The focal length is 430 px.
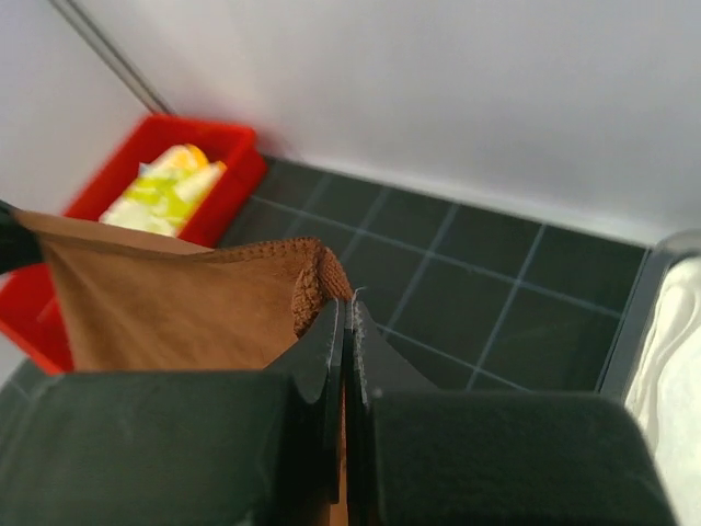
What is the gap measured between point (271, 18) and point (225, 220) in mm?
303

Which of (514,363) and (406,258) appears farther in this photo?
(406,258)

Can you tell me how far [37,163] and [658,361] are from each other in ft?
2.788

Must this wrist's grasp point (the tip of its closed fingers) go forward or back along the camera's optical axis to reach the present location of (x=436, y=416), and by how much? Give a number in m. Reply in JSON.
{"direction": "back", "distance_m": 0.117}

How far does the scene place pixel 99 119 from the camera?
73.2 centimetres

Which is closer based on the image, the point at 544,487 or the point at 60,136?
the point at 544,487

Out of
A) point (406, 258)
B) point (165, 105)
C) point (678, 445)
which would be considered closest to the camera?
point (678, 445)

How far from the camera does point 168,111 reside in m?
0.802

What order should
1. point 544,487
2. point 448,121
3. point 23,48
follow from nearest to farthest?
point 544,487 → point 448,121 → point 23,48

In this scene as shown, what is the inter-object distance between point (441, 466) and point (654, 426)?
367 millimetres

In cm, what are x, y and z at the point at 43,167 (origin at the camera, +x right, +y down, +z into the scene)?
(-50.1, -15.4, 68.7)

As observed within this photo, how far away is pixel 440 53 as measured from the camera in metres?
0.397

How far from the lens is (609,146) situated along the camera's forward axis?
1.282 ft

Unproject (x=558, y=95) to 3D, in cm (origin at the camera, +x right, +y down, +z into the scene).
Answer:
(18.1, -14.6, 37.4)

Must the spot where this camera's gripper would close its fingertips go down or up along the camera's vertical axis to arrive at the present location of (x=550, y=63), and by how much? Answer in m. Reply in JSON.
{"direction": "up", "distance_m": 0.183}

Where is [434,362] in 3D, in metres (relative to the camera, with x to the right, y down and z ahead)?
(0.088, 0.107, 0.460)

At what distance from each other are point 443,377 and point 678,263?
23.3 centimetres

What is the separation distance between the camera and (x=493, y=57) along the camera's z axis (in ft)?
1.226

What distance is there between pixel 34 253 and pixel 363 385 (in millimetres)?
285

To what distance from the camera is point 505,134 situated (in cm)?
44.1

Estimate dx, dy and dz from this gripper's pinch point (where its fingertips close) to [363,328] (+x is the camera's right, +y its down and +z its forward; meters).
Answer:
(0.006, 0.000, -0.032)

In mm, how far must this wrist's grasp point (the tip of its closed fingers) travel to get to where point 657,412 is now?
294

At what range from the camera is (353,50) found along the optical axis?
0.449m

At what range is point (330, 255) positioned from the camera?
0.150m

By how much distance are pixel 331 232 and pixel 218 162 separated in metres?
0.294

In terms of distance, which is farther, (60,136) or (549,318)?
(60,136)

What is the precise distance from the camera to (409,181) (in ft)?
1.941
